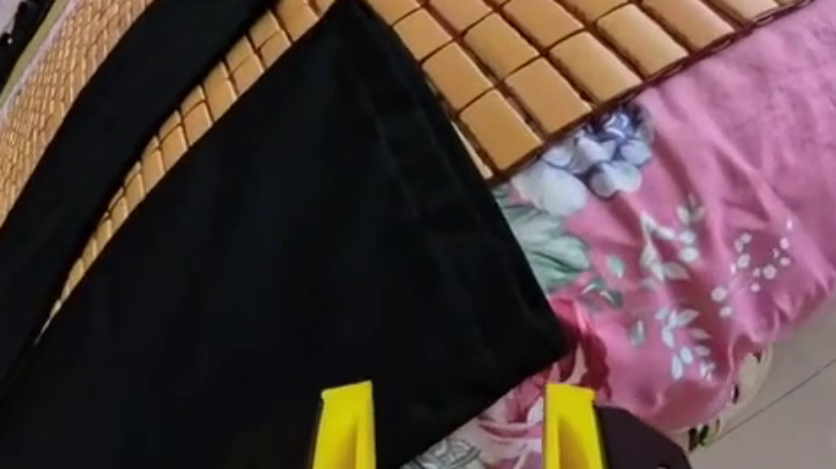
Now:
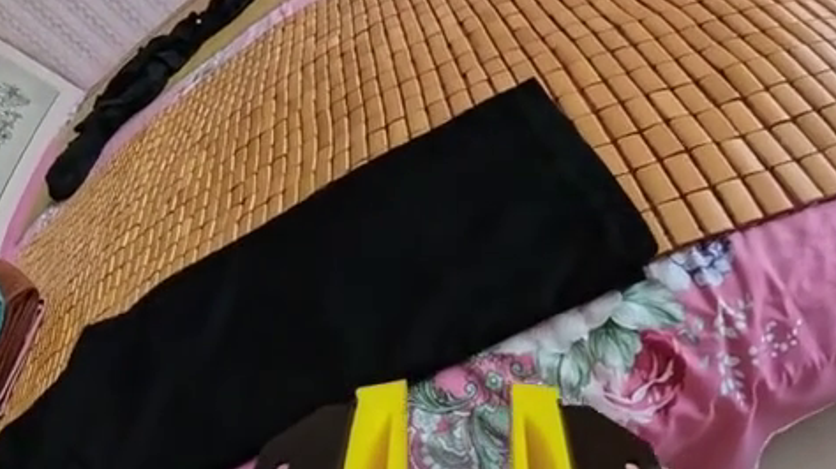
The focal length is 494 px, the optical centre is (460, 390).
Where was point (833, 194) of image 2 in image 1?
[793, 2]
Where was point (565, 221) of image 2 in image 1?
[363, 146]
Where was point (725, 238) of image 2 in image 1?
[631, 104]
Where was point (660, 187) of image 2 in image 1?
[506, 49]
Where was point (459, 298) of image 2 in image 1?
[242, 314]
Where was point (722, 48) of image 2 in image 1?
out of view
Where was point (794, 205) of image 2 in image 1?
[735, 27]
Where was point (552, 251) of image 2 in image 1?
[352, 200]
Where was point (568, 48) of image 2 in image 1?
out of view
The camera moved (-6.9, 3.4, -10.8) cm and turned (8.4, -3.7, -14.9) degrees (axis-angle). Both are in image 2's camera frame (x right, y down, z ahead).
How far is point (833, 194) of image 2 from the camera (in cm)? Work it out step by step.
In image 1: (793, 2)
Lens distortion: too large to triangulate
Depth by eye: about 23.3 cm
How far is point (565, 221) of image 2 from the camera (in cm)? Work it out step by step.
In image 1: (363, 146)
Lens distortion: too large to triangulate
Depth by eye: about 29.4 cm
